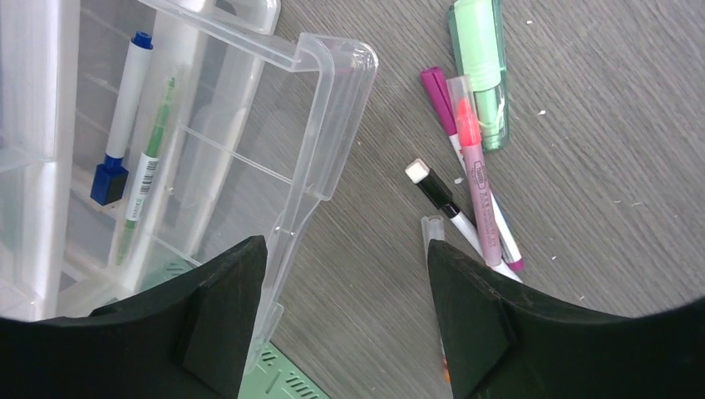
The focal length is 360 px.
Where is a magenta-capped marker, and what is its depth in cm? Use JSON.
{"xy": [431, 75], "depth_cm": 20.6}
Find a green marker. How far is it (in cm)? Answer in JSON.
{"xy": [162, 112], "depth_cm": 27.0}
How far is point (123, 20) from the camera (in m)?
0.26
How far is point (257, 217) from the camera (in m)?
0.29
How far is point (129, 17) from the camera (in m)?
0.26
